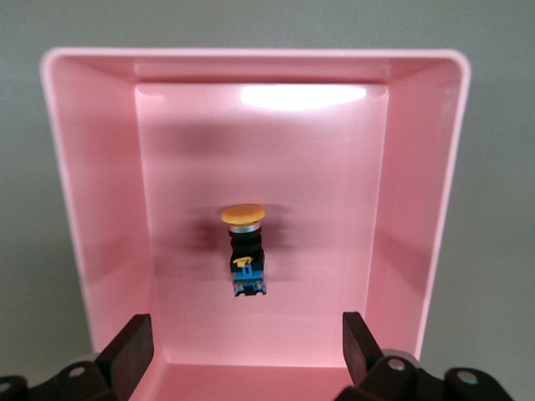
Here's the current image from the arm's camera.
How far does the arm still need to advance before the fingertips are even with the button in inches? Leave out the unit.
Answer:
4.9
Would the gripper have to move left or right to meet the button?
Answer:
left
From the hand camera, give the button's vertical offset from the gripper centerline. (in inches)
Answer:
up 0.1
